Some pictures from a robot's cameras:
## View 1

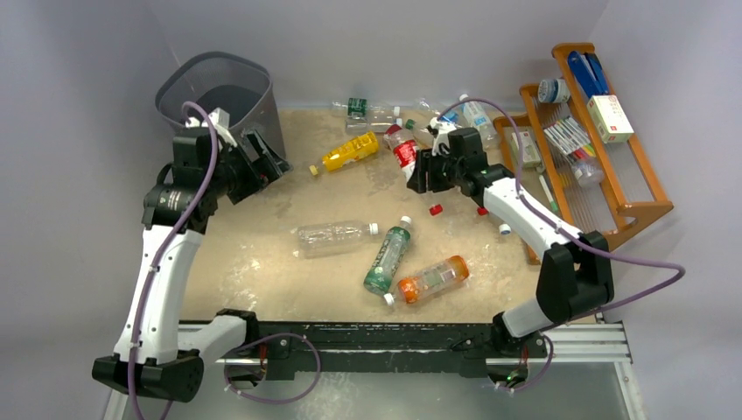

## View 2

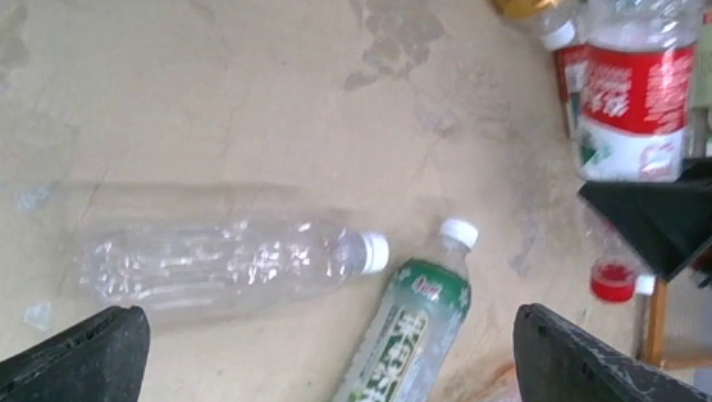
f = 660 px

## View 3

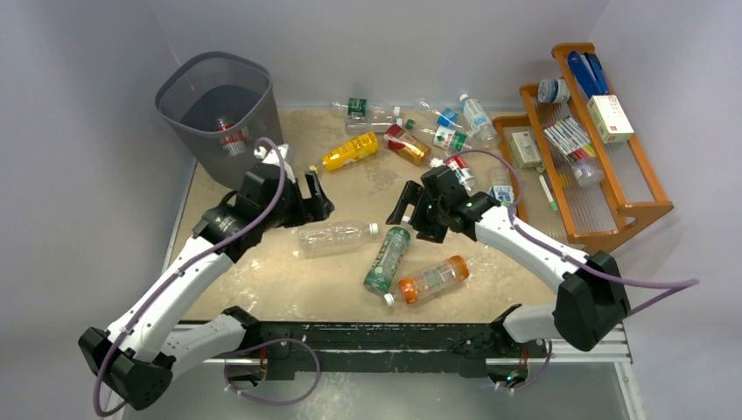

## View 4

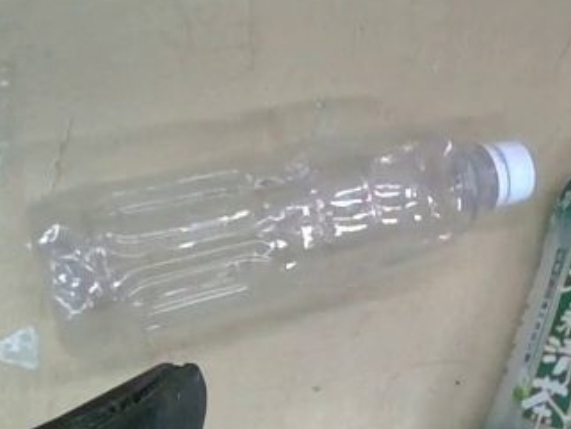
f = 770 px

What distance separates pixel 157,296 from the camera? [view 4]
346 millimetres
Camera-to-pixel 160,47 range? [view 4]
348 millimetres
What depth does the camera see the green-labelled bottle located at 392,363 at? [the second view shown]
472 millimetres
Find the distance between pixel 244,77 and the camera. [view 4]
356 millimetres
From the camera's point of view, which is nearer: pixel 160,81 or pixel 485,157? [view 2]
pixel 160,81
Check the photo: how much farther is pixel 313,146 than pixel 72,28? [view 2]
97 millimetres
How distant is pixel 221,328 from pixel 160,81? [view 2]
171 millimetres
